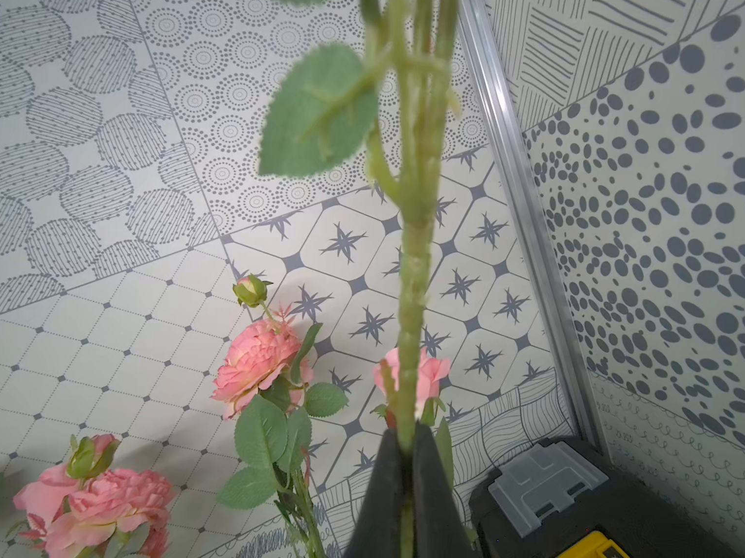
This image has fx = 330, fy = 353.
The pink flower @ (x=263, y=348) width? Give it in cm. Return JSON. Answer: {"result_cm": 4.6}
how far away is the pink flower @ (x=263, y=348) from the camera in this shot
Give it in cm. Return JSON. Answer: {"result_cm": 25.9}
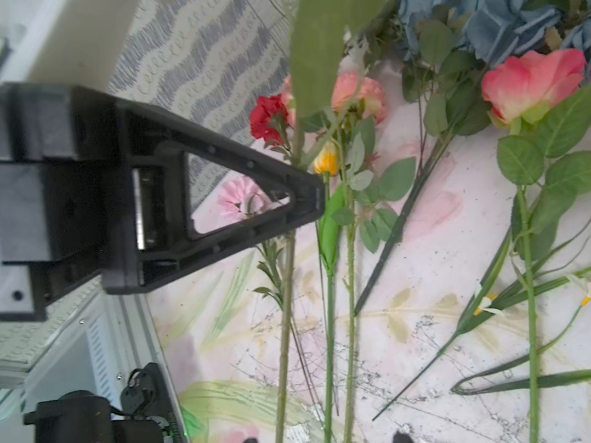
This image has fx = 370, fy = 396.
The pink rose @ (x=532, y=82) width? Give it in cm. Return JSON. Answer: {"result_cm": 4.8}
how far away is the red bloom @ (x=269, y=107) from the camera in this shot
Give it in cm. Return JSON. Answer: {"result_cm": 48.0}
